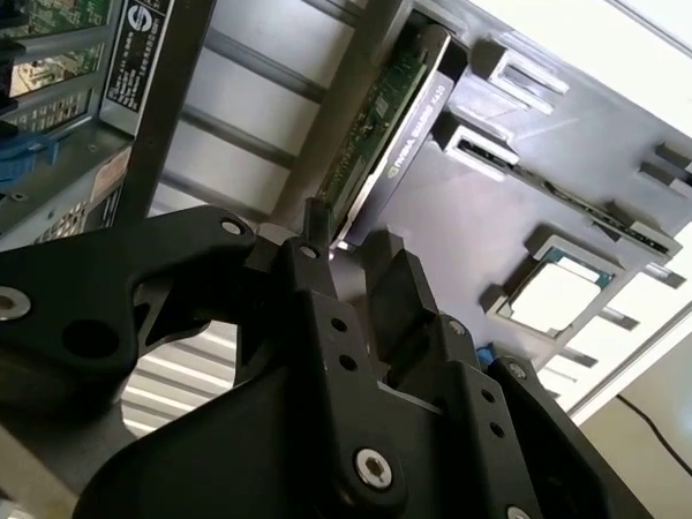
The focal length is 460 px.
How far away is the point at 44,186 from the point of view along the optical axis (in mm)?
156

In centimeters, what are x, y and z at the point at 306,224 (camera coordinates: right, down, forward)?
(-1.2, -1.0, 13.3)

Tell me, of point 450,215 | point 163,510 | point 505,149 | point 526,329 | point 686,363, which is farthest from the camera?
point 686,363

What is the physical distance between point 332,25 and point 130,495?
214mm

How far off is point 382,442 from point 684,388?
6.645 ft

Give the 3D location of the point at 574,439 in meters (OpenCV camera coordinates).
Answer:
(0.048, 0.038, 0.094)

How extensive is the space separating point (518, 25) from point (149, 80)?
0.173 metres

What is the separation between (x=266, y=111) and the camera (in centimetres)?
23.5

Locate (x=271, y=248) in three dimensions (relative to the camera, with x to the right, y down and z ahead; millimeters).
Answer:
(-19, -3, 119)

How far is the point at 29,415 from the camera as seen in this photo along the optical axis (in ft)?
0.197

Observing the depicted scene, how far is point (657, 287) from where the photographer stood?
0.968 ft

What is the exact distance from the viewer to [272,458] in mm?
65

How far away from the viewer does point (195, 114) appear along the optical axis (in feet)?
0.770

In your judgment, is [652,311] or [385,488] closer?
[385,488]

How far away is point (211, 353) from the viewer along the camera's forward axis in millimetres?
323

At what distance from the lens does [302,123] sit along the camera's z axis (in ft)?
0.782

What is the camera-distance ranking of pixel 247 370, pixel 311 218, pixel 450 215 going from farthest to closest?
pixel 450 215 → pixel 311 218 → pixel 247 370

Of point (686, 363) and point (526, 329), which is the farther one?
point (686, 363)

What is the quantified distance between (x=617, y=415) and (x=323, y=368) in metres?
1.969

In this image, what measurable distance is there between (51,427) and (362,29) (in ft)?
0.679

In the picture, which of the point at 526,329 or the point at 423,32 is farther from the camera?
the point at 526,329

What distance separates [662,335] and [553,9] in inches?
9.20

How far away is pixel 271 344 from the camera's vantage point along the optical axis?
9.7cm
